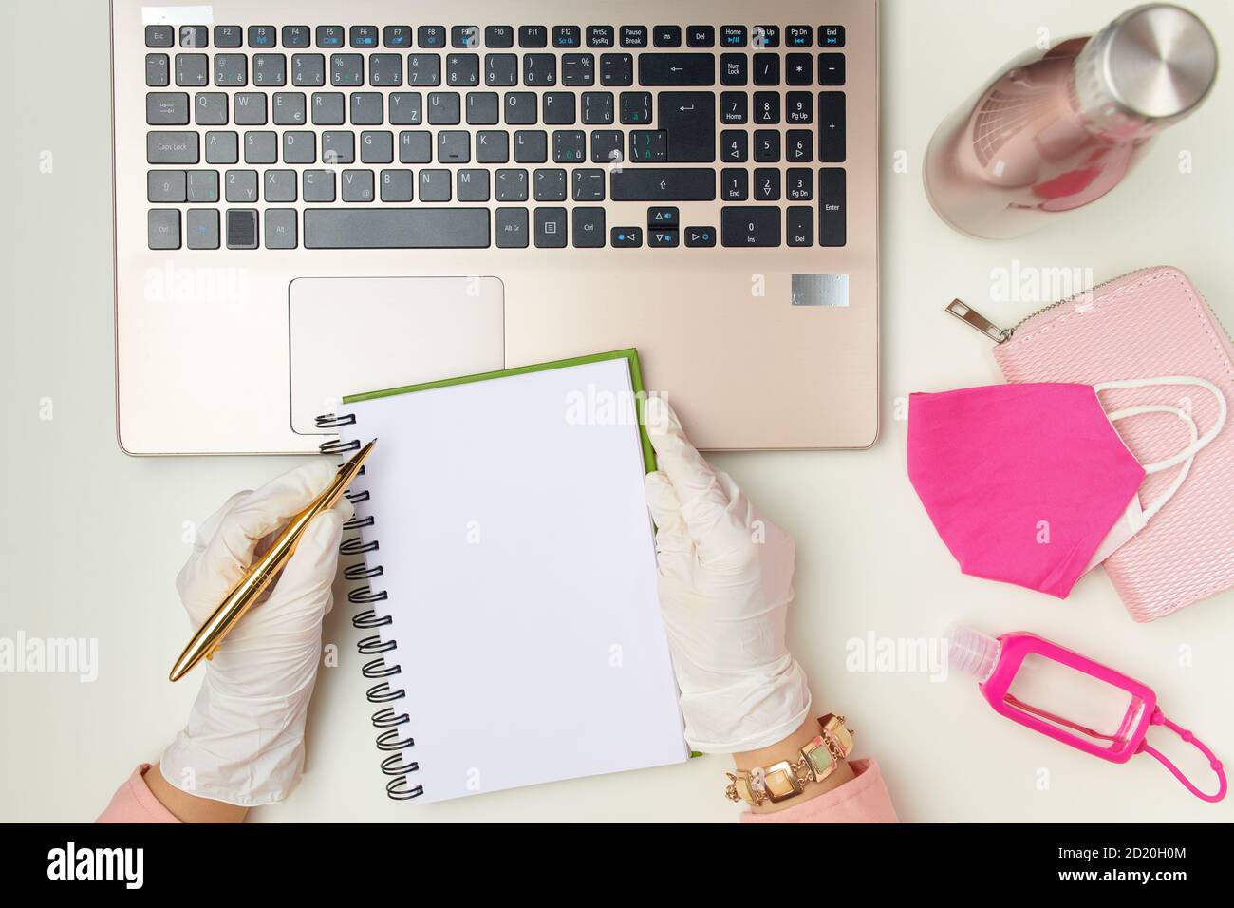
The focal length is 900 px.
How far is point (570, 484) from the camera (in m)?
0.45
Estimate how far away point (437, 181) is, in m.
0.43
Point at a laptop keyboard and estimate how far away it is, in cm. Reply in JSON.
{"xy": [495, 134], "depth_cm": 43.3}
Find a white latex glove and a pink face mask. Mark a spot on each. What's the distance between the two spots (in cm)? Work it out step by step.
White latex glove: pixel (720, 598), depth ~ 44.0 cm
Pink face mask: pixel (1037, 477), depth ~ 45.3 cm
Difference in the image plane ~ 17.0 cm
Depth difference = 45.3 - 44.0 = 1.3 cm
Total distance = sqrt(difference in the image plane**2 + depth difference**2) = sqrt(17.0**2 + 1.3**2) = 17.0 cm
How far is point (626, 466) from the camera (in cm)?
45.4
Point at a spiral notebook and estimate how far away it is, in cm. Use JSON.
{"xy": [510, 579], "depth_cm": 45.6}
